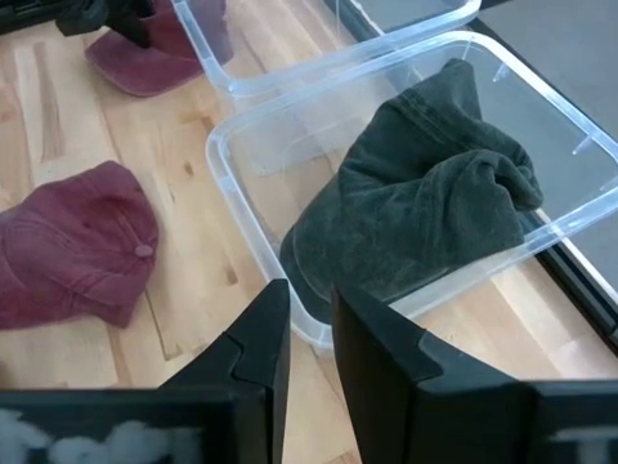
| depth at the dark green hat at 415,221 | 271 millimeters. |
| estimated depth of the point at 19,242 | 355 millimeters. |
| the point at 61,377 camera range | 361 millimeters. |
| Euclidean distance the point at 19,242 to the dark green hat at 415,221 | 336 millimeters. |
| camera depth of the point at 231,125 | 308 millimeters. |
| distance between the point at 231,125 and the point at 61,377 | 273 millimeters. |
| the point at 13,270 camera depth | 362 millimeters. |
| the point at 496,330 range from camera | 390 millimeters. |
